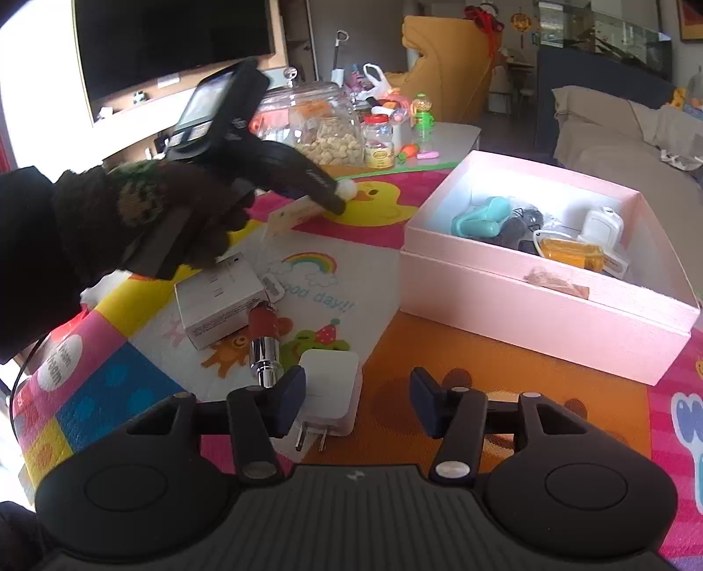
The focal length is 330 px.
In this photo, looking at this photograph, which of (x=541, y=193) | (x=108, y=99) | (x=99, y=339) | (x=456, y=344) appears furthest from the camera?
(x=108, y=99)

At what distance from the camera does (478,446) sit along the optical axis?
6.3 centimetres

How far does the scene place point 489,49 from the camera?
54.93 inches

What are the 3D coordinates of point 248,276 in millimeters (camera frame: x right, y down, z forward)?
(-81, -15, 239)

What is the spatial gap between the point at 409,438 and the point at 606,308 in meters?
0.13

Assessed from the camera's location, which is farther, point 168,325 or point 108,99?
point 108,99

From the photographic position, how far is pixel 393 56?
133.51 inches

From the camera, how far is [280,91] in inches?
22.09

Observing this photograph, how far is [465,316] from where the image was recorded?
0.21 meters

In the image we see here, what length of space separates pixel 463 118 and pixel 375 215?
1999mm

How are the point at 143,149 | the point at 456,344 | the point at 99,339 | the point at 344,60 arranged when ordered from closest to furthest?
1. the point at 456,344
2. the point at 99,339
3. the point at 143,149
4. the point at 344,60

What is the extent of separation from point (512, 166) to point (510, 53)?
4239mm

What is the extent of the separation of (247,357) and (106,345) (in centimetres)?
15.2

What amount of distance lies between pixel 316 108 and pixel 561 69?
1.84m

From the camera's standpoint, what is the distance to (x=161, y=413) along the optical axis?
0.07 metres

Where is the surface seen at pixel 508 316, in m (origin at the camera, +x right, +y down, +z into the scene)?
(0.094, 0.013, 0.187)

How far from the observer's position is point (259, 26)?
72.39 inches

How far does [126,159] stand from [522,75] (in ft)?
13.42

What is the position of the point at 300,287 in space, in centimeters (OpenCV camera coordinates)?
(-4.6, -0.7, 26.9)

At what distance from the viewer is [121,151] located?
1.48 meters

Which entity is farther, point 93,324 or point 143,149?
point 143,149

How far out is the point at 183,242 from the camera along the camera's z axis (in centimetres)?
18.6

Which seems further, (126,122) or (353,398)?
(126,122)
